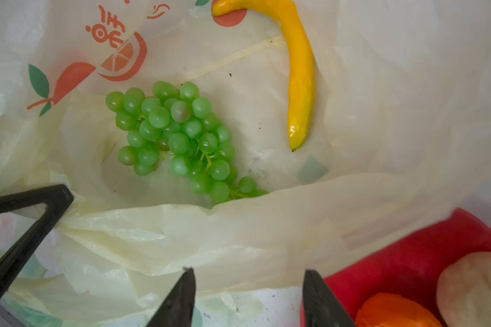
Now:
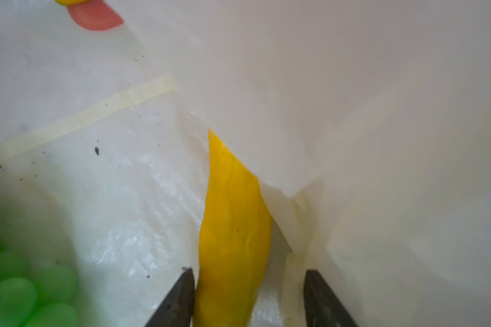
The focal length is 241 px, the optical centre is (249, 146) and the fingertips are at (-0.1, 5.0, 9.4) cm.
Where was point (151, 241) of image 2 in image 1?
[256, 109]
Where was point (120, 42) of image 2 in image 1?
[239, 30]
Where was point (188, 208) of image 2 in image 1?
[273, 97]
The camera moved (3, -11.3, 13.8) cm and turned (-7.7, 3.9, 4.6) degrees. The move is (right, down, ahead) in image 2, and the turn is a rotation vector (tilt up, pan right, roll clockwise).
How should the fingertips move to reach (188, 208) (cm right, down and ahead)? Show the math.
Same point in image 1: (273, 97)
Lens distortion: small, but non-square pixels can throw off triangulation
Depth: about 12.0 cm
Right of the camera: about -3.0 cm
Down from the camera: about 2.9 cm
Offset = (right, down, depth) - fingertips = (-3.0, 2.9, 12.0) - (-0.1, 5.0, 9.4) = (-2.9, -2.1, 2.6) cm
Between the fingers? no
